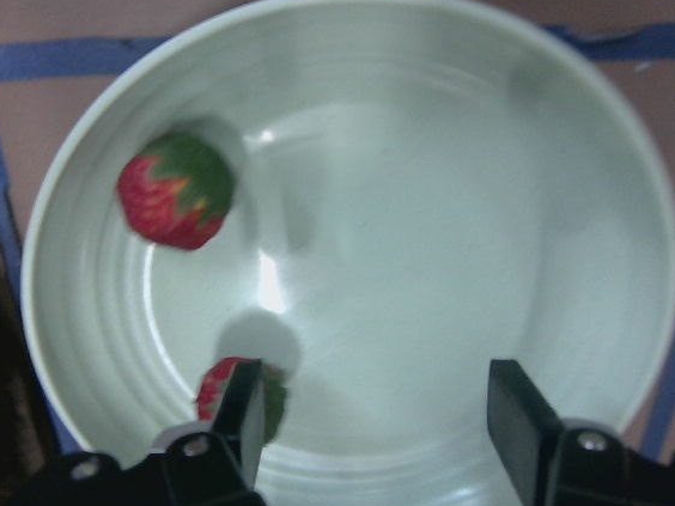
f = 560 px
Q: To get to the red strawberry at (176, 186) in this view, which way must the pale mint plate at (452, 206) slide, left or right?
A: left
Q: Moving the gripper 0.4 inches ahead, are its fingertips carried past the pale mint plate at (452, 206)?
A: no
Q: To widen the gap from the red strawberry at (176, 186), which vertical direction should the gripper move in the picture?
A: down
